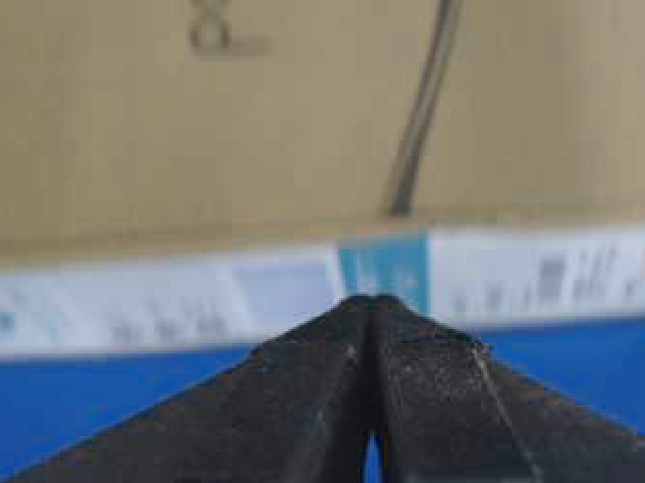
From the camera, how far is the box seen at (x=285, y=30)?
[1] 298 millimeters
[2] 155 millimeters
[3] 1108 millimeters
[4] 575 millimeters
[1] 298 millimeters

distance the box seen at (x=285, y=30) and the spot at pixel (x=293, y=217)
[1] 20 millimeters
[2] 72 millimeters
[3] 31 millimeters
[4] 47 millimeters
[4] 47 millimeters

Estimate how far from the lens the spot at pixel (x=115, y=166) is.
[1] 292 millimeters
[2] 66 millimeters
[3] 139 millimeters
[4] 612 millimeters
[1] 292 millimeters

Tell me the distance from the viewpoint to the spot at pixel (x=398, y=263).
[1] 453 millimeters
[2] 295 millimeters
[2] 295 millimeters

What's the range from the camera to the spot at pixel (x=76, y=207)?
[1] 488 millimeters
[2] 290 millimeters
[2] 290 millimeters

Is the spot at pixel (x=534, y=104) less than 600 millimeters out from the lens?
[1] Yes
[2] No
[1] Yes

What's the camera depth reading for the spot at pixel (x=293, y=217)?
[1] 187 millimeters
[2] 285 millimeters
[2] 285 millimeters

